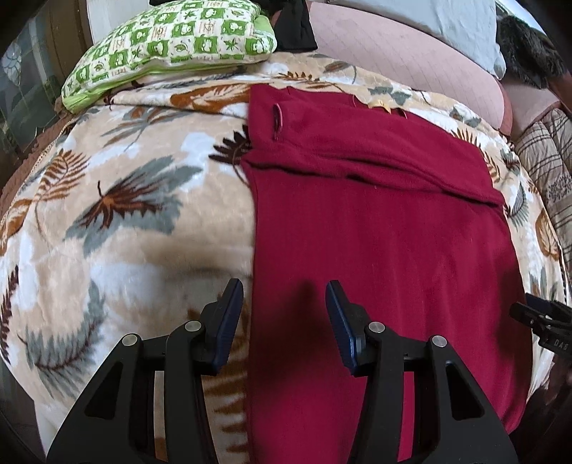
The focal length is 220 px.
Which lies at the greater depth: the leaf-patterned blanket @ (125, 213) or the surface at (305, 305)?
Answer: The leaf-patterned blanket @ (125, 213)
depth of the dark red garment @ (375, 221)
Answer: 18.3 centimetres
Estimate the distance that separates the leaf-patterned blanket @ (125, 213) and the surface at (330, 126).
Answer: 23.2 centimetres
The surface at (199, 268) to the dark red garment @ (375, 221), how far?
Answer: 15.0 centimetres
Roughly how much farther back than the surface at (280, 348) is the surface at (199, 268)?
Answer: 2.6 centimetres
i need the depth for the surface at (366, 195)
Answer: 19.9 centimetres
The surface at (330, 126) vs the surface at (256, 216): is the first one farther from the camera? (yes/no)
Answer: Yes
how far between the surface at (366, 195) and the surface at (280, 348)
Answer: 15.5 centimetres
